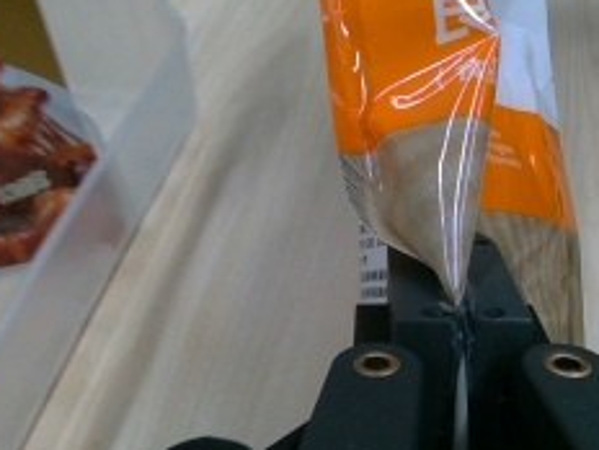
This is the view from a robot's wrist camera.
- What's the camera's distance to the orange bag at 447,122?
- 11.3 centimeters.
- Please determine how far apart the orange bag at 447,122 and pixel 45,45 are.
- 14.2 centimeters.
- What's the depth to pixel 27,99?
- 20.2 centimeters.
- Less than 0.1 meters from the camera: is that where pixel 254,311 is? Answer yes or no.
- No.
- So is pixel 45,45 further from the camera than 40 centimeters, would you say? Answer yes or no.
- No.
